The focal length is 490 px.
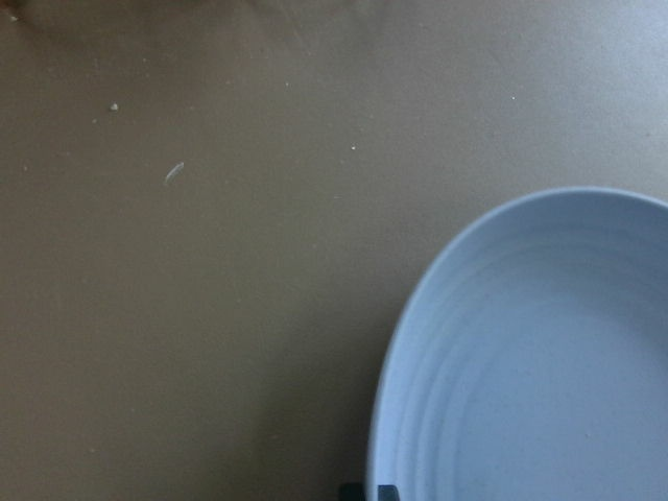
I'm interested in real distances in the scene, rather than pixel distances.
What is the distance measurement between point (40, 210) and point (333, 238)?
10.7cm

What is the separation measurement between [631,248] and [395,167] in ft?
0.349

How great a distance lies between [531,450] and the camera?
0.190 m

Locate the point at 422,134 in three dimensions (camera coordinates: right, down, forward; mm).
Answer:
(40, -54, 221)

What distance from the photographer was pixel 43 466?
148 mm

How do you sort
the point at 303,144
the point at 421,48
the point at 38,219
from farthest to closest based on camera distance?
the point at 421,48 > the point at 303,144 > the point at 38,219

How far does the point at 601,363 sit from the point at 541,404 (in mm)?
35

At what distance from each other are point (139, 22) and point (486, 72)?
0.163 meters

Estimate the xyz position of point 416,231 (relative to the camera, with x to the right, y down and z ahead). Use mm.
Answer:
(35, -9, 205)

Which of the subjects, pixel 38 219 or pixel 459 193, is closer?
pixel 38 219

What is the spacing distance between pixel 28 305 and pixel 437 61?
0.667 feet

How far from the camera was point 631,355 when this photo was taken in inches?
8.27

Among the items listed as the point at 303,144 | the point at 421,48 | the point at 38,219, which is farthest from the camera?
the point at 421,48

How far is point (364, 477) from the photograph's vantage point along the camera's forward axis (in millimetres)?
170

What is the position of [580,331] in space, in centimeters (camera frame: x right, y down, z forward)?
(10.5, 3.3, 20.7)

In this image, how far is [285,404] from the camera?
0.560ft

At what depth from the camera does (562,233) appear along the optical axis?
20.1 centimetres

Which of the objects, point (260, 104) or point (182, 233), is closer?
point (182, 233)

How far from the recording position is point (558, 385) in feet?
0.653

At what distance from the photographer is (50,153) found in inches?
7.01

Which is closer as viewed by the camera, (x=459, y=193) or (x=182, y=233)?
(x=182, y=233)

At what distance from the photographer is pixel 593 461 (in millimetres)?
195

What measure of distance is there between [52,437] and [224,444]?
0.053m
